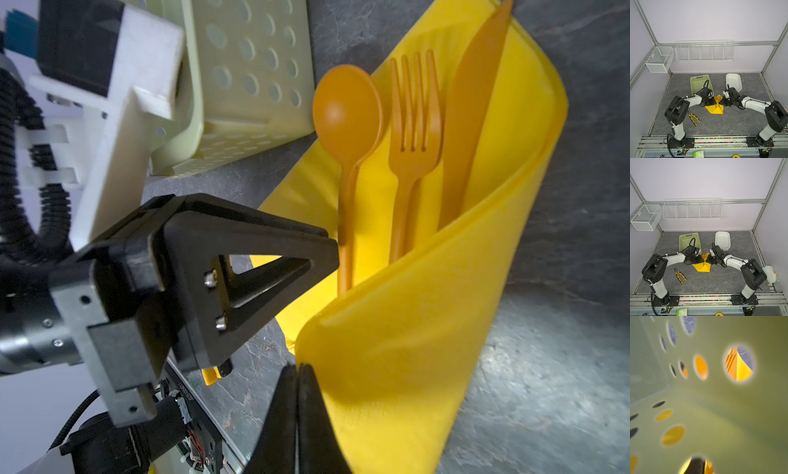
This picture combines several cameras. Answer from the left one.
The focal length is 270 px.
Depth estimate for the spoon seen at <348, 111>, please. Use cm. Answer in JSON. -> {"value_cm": 13}
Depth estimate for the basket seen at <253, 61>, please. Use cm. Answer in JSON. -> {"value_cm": 12}
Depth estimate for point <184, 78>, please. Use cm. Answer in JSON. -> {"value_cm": 10}
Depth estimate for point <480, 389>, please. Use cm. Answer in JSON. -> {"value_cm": 13}
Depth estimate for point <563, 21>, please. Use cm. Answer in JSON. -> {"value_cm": 9}
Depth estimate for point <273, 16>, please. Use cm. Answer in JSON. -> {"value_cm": 13}
